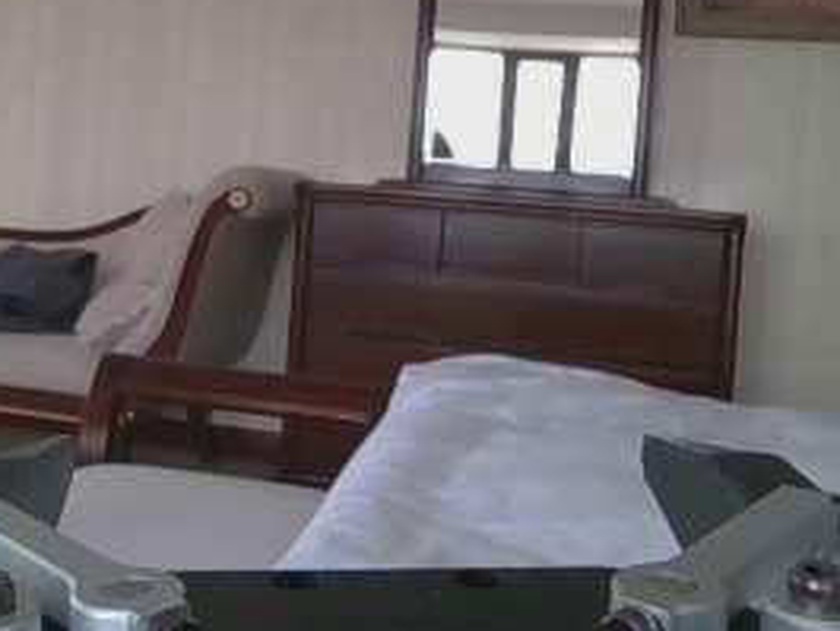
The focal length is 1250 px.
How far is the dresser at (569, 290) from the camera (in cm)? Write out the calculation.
Physical size ≈ 114.6 cm
Opposite edges: (295, 281), (738, 297)
Apparent size = sqrt((738 - 295)^2 + (297 - 281)^2) = 443 px
Depth = focal length * physical size / apparent size = 1250 * 114.6 / 443 = 323.4 cm
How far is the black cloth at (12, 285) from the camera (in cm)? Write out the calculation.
Physical size ≈ 25.8 cm
Opposite edges: (12, 245), (12, 331)
Apparent size = 331 - 245 = 86 px
Depth = focal length * physical size / apparent size = 1250 * 25.8 / 86 = 375.0 cm
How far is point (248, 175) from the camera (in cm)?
321.2
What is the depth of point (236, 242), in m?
3.326
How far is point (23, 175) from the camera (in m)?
4.116
